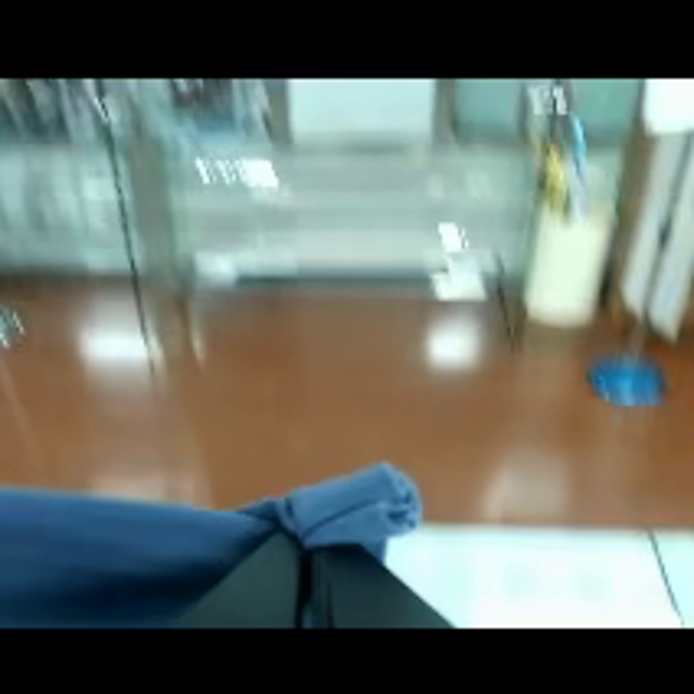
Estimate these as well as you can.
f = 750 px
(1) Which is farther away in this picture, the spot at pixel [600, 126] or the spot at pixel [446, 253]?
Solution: spot at pixel [446, 253]
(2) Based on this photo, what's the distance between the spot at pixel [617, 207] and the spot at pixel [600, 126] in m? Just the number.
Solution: 0.12
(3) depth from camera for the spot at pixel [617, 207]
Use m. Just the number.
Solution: 1.15
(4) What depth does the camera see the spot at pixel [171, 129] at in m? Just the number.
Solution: 1.20
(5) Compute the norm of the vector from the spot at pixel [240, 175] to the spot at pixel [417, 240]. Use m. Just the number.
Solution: 0.31
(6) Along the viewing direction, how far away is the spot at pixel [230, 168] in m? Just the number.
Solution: 1.23
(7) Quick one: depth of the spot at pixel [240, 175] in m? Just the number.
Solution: 1.24
